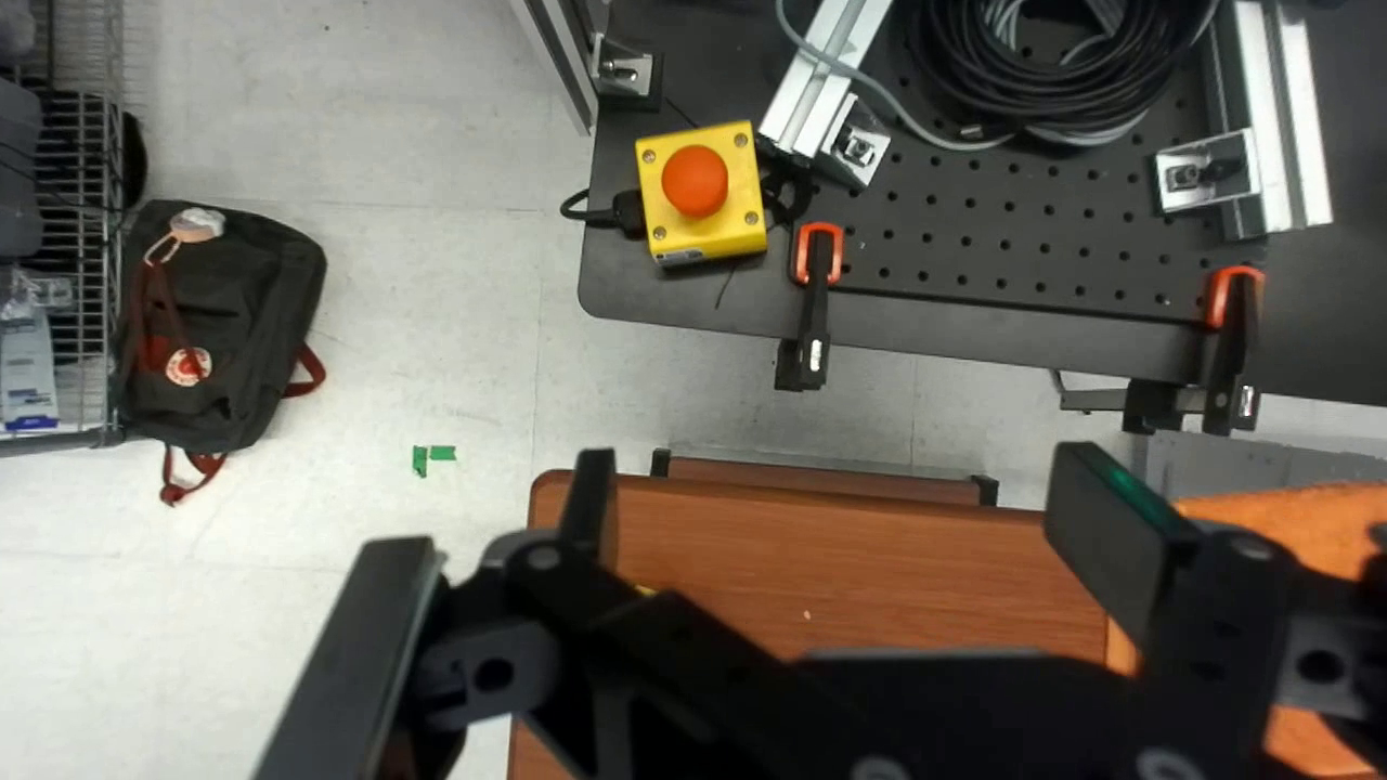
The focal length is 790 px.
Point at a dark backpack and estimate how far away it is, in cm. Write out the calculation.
Location: (223, 325)
Endpoints: (211, 477), (222, 208)
Apparent size = √((222 - 211)² + (477 - 208)²) = 269 px
True size ≈ 45.3 cm
Depth = focal length · true size / apparent size = 790 · 45.3 / 269 = 133.0 cm
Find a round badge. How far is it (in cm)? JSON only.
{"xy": [188, 367], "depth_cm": 122.3}
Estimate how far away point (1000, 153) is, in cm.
52.4
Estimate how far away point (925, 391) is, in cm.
128.7
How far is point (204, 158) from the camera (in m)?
1.330
